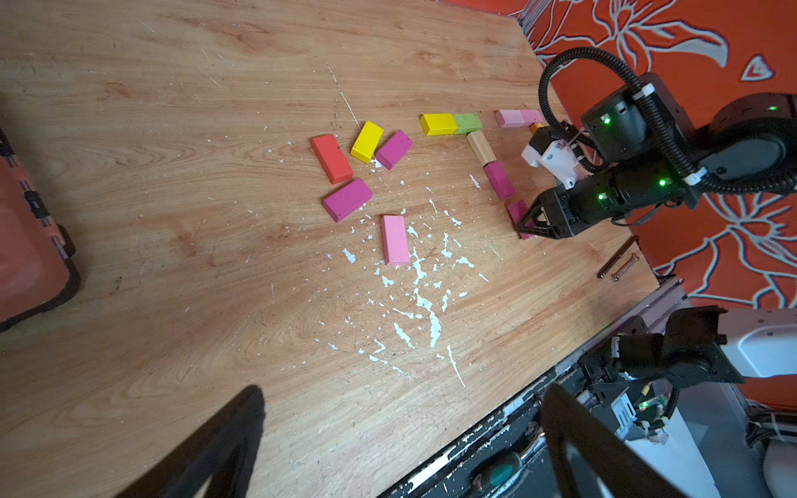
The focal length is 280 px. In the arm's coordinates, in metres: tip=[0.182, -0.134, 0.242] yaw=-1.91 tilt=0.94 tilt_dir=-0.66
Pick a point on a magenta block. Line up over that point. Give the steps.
Magenta block: pixel (499, 179)
Where the gripper would land: (315, 379)
Offset right in the picture ≈ 0.270 m
Offset up in the picture ≈ 0.288 m
Picture right, in the arm's axes = (cos(yaw), sin(yaw)) = (cos(-1.91), sin(-1.91)) = (-0.333, -0.943)
Picture up, in the arm's axes = (-sin(yaw), cos(yaw)) = (0.943, -0.333)
Move = offset right × picture right + offset up × picture up = 0.270 × (-0.333, -0.943) + 0.288 × (0.943, -0.333) = (0.182, -0.351) m
Goal = tip + move = (0.182, -0.134) + (0.182, -0.351) = (0.364, -0.485) m
Distance to move = √(0.182² + (-0.351)²) = 0.395 m
Already lined up (within 0.02 m)? 0.395 ≥ 0.02, so no
